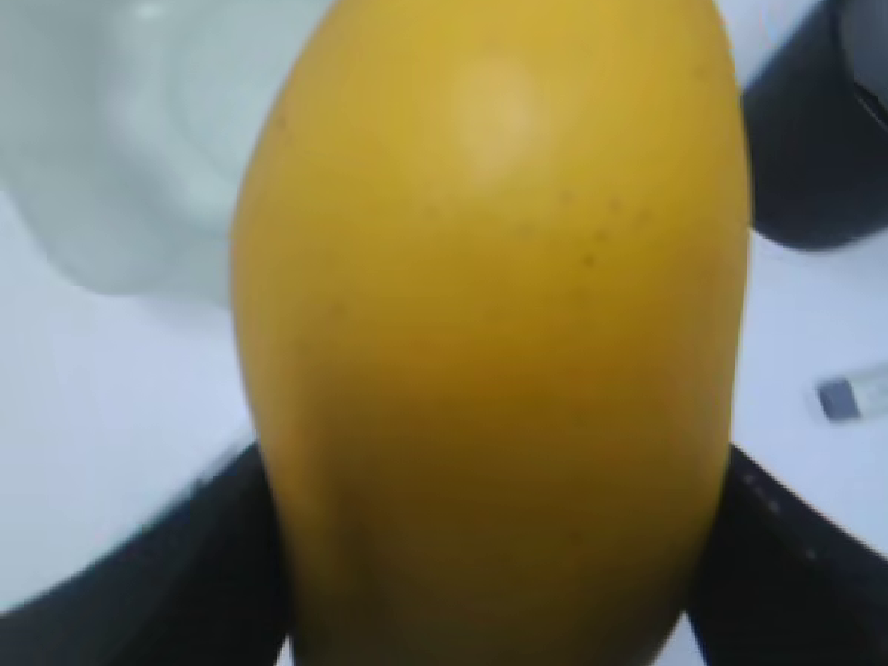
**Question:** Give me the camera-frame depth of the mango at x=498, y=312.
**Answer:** About 6.8 centimeters

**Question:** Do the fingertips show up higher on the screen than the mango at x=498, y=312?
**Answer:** No

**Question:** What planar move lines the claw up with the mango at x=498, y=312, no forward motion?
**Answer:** Right by 0.0 centimeters; up by 4.6 centimeters

